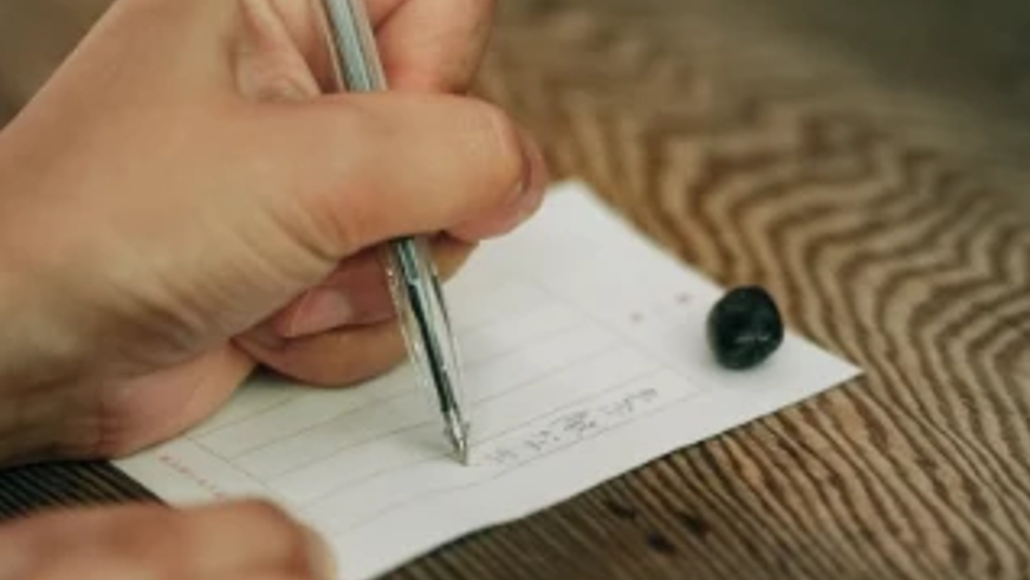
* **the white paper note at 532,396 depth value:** 57.2 centimetres
